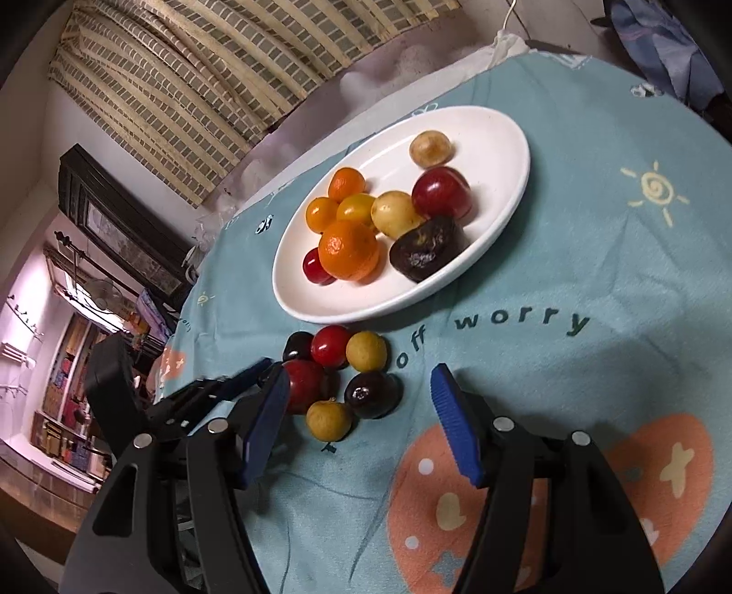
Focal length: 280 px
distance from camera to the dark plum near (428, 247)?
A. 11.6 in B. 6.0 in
B
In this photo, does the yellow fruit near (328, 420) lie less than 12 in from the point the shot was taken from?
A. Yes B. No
A
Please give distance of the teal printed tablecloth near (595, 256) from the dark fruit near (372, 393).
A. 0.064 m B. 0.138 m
B
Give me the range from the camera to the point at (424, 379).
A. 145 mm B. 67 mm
A
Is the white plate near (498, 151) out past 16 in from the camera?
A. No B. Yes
A
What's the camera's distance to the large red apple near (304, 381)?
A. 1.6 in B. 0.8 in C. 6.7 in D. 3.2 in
C
